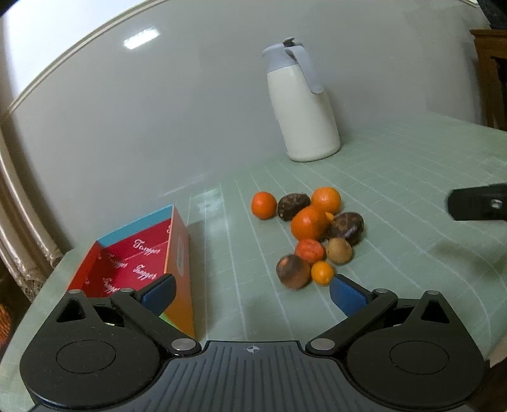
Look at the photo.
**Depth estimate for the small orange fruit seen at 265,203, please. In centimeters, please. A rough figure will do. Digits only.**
33

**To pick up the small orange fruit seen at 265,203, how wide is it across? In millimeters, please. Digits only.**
36

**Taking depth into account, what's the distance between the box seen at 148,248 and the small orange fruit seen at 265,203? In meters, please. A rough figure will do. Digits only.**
0.22

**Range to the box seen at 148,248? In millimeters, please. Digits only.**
385

